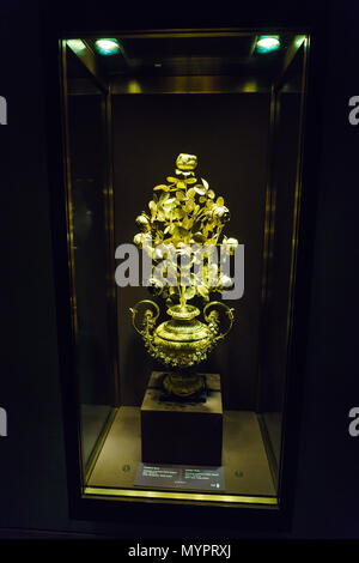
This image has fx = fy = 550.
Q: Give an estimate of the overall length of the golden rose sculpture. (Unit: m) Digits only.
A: 0.65
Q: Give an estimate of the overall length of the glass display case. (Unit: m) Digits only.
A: 1.31
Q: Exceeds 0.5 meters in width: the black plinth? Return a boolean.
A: false
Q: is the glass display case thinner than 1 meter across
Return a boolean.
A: true
